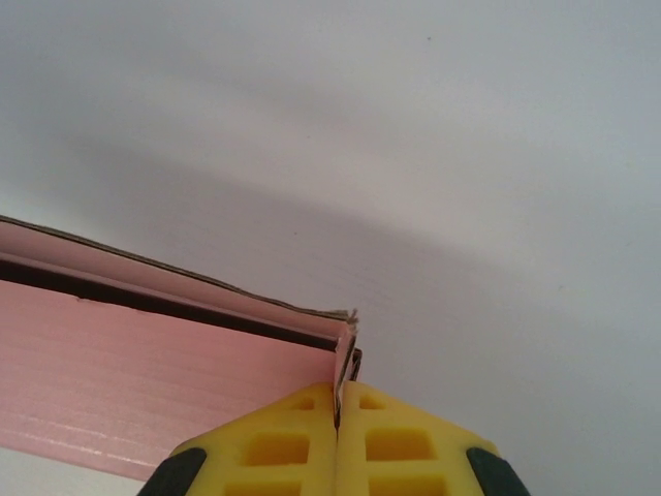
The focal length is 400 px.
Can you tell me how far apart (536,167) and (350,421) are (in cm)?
23.4

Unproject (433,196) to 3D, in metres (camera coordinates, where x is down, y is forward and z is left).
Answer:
(-0.031, 0.244, -0.061)

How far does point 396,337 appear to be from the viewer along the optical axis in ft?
0.681

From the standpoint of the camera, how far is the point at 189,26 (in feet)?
1.023

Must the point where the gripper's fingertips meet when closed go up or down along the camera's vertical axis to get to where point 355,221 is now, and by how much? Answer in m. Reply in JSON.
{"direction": "up", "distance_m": 0.051}

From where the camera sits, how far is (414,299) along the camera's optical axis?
216 millimetres

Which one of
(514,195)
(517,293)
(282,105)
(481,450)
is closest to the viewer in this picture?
(481,450)

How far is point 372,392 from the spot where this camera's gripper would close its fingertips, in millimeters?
12

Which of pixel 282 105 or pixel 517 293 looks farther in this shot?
pixel 282 105

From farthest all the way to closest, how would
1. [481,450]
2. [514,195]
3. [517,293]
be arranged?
[514,195] > [517,293] > [481,450]

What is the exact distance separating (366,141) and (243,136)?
8.0 centimetres

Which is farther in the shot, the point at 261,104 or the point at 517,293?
the point at 261,104

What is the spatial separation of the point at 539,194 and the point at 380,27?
0.176 meters

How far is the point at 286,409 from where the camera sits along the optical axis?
77mm

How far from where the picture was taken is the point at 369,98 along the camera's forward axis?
0.912 ft

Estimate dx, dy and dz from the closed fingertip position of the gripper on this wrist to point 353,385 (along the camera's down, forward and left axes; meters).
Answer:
(-0.005, -0.006, -0.004)

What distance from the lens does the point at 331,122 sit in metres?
0.269

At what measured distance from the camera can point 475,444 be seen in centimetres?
6.5

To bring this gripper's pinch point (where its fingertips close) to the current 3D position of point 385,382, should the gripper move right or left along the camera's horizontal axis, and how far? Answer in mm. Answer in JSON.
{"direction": "right", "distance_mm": 25}

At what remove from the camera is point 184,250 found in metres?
0.229

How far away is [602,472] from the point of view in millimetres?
181

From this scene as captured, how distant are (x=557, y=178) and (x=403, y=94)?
0.115 meters

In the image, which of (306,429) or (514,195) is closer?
(306,429)

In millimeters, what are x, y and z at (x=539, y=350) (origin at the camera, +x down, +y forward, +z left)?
(53, 204, -106)

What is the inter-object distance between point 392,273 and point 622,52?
0.825ft

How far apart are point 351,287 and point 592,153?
0.181 m

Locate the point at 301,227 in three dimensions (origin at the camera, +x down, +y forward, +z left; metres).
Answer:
(-0.011, 0.235, 0.018)
